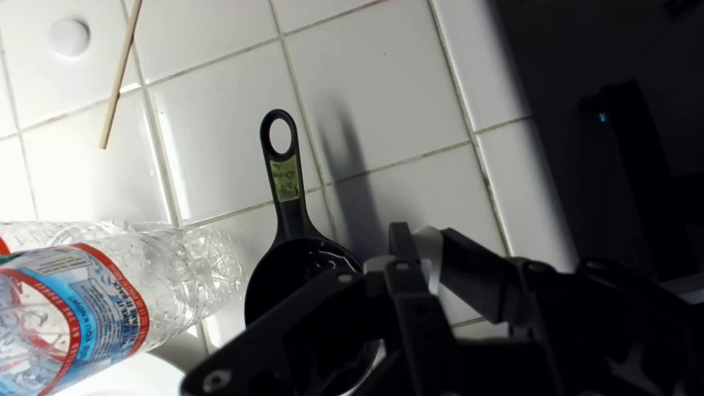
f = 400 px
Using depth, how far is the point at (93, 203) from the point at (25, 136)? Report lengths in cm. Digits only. 8.3
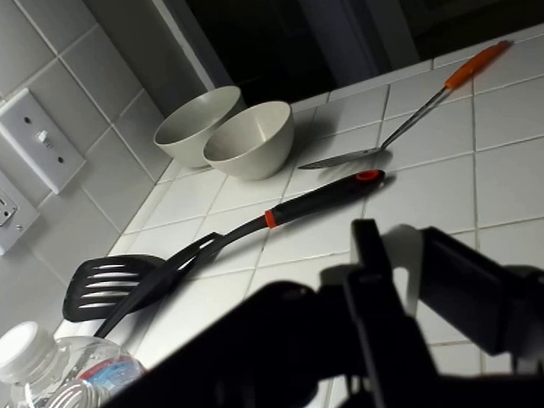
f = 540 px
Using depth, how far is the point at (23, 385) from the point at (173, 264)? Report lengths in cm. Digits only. 32.0
